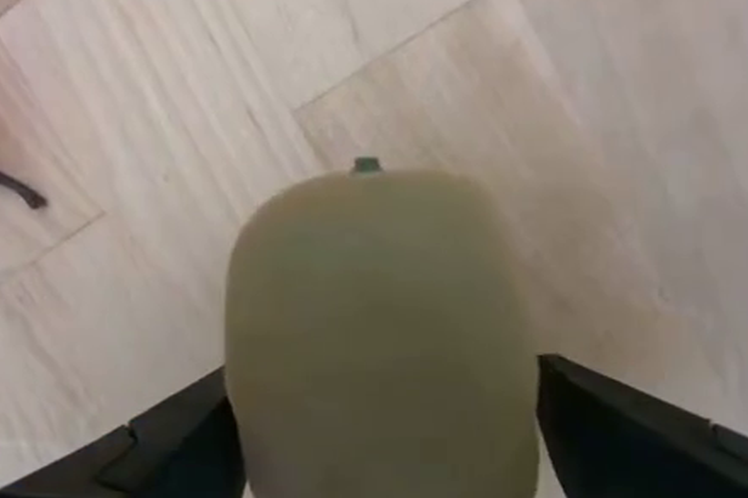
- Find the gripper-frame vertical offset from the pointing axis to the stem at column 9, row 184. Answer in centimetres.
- Up by 3.3 centimetres.
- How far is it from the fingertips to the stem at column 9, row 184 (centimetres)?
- 9.6 centimetres.
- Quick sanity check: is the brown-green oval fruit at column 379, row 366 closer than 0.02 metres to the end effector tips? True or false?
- False.
